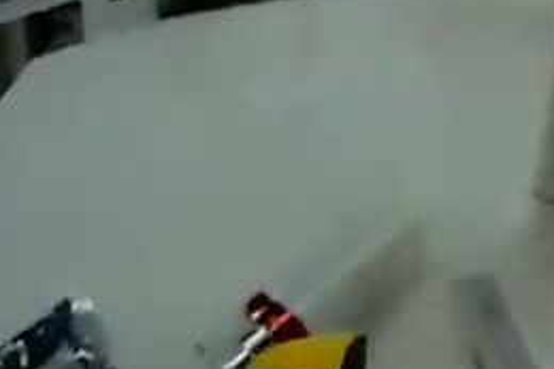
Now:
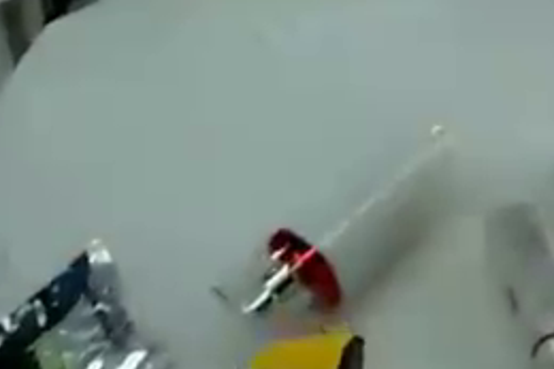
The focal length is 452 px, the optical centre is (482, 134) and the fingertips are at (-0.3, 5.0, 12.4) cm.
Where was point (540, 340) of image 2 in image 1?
out of view
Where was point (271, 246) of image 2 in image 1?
[249, 308]
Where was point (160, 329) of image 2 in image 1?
out of view
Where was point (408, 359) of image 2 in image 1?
out of view
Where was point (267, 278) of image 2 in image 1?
[245, 338]
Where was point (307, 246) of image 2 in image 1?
[283, 309]
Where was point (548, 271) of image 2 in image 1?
[511, 339]
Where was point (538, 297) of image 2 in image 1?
[502, 363]
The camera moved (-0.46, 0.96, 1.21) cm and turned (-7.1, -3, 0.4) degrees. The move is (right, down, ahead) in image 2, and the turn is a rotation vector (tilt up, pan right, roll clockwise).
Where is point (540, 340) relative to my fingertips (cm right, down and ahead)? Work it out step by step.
Same point in image 1: out of view, so can't triangulate
Estimated depth ~ 17.3 cm
Right of the camera ~ 2.4 cm
Down from the camera ~ 8.5 cm
Offset = (right, down, depth) - fingertips = (2.4, 8.5, 17.3) - (-0.3, 5.0, 12.4) = (2.7, 3.5, 4.9) cm
Between the fingers? no
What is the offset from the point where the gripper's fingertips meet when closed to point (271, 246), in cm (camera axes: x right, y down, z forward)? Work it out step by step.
Same point in image 1: (249, 308)
Lens distortion: too large to triangulate
Estimated depth ~ 19.2 cm
Right of the camera ~ -9.9 cm
Down from the camera ~ 5.3 cm
Offset = (right, down, depth) - fingertips = (-9.9, 5.3, 19.2) - (-0.3, 5.0, 12.4) = (-9.6, 0.3, 6.8) cm
Between the fingers? no
